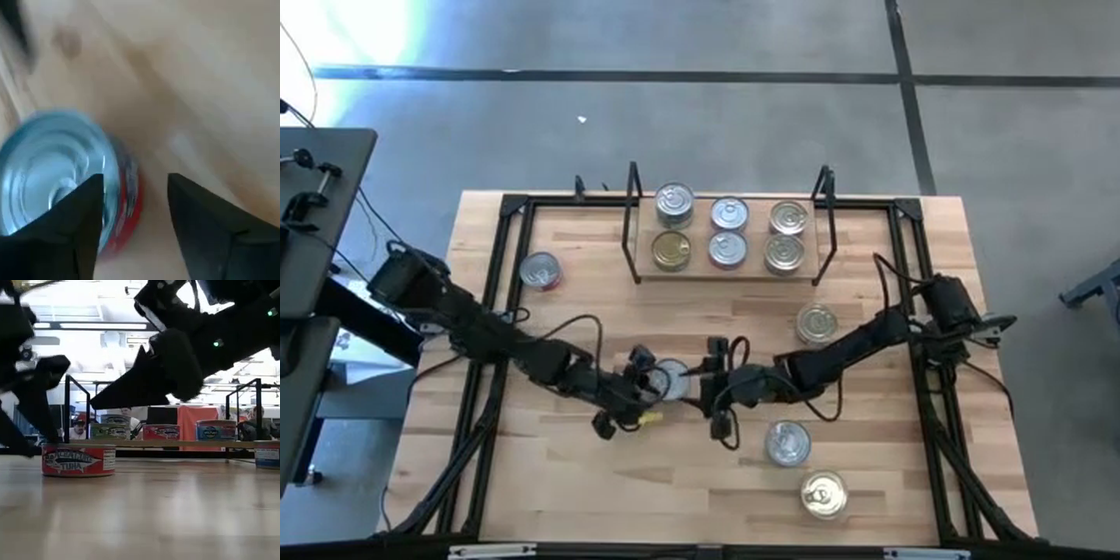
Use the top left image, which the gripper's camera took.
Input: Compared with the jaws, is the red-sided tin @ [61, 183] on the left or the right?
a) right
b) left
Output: b) left
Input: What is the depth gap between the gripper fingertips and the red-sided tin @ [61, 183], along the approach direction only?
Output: 0.013 m.
